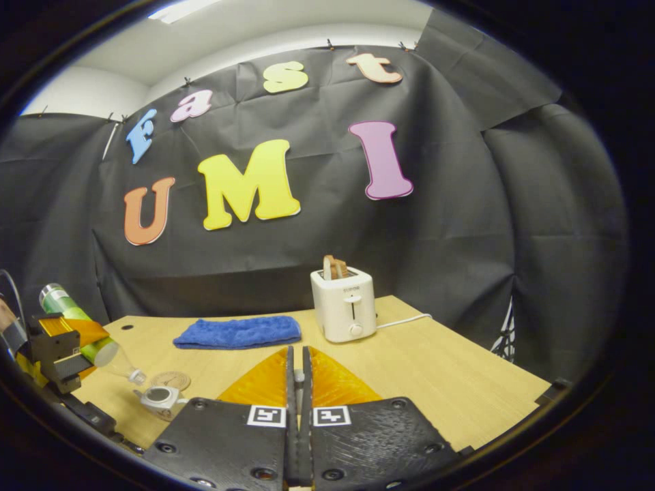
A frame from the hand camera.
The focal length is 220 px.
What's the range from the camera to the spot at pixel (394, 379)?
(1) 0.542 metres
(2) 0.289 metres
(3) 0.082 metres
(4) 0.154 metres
2

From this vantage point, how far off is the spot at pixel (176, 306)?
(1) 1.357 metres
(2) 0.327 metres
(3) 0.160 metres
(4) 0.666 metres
4

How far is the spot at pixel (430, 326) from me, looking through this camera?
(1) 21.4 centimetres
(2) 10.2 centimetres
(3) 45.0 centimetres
3

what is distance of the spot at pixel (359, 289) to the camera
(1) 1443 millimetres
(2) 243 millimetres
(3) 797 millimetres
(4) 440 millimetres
4

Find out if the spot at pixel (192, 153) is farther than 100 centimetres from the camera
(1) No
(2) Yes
1

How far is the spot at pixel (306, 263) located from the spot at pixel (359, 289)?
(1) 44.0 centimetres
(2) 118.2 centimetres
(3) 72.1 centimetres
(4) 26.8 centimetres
4

